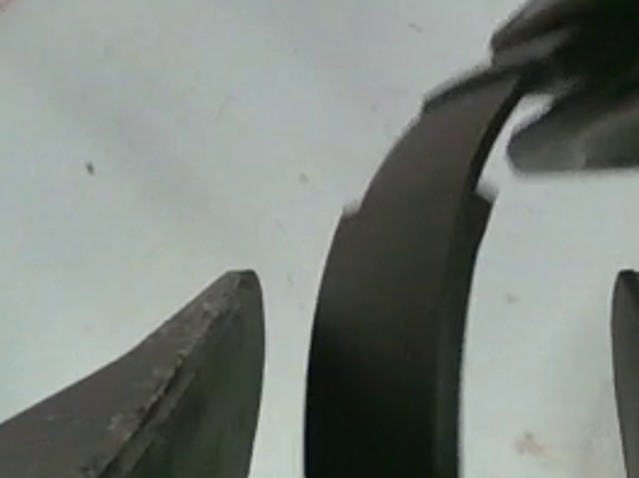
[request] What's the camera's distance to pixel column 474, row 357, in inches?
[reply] Maybe 20.2 inches.
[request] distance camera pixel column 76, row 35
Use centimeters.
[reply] Close to 66.3 centimeters.
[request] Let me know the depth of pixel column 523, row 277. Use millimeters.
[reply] That's 516 millimeters.
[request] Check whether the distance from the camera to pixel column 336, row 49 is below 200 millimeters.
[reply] No.
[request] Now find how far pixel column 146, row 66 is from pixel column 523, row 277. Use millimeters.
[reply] Straight line: 266 millimeters.
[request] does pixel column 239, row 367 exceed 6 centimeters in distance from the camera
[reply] Yes.
